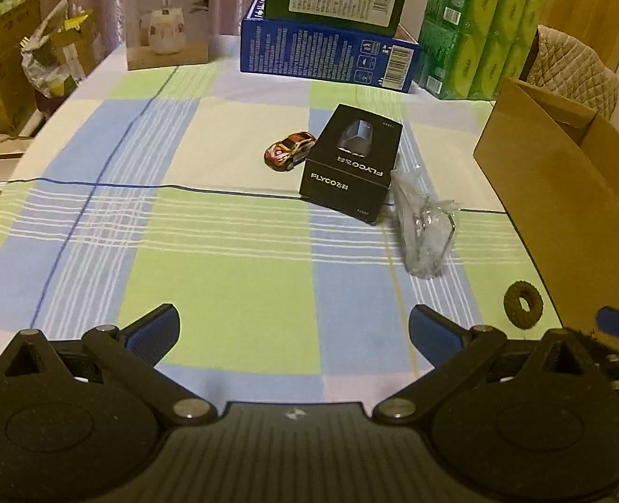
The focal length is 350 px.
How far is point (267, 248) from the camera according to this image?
11.56 inches

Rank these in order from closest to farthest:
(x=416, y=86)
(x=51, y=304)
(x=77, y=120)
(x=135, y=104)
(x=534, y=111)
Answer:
(x=51, y=304) → (x=534, y=111) → (x=77, y=120) → (x=135, y=104) → (x=416, y=86)

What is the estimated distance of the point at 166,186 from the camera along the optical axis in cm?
31.7

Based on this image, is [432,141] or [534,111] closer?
[534,111]

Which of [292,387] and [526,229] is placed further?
[526,229]

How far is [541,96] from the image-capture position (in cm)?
36.0

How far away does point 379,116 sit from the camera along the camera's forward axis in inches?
14.70

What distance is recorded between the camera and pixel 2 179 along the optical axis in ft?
1.788

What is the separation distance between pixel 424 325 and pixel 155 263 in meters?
0.218

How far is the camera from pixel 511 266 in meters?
0.326

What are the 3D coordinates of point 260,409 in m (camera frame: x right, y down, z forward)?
(-0.009, 0.031, 0.062)

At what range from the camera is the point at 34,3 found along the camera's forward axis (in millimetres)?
684

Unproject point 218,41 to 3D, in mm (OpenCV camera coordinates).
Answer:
(-171, -395, 561)

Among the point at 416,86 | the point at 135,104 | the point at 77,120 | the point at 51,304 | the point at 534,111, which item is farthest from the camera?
the point at 416,86

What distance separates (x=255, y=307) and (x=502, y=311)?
0.725 feet

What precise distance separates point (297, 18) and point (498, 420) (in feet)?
1.728

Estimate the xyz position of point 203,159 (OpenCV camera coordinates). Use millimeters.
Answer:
(-112, -96, 349)

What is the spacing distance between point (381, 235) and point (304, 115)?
0.208 metres

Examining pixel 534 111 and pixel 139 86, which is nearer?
pixel 534 111

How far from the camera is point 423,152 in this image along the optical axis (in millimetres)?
426

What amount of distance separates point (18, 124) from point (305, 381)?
3.858ft

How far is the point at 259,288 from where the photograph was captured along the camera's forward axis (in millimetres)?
268
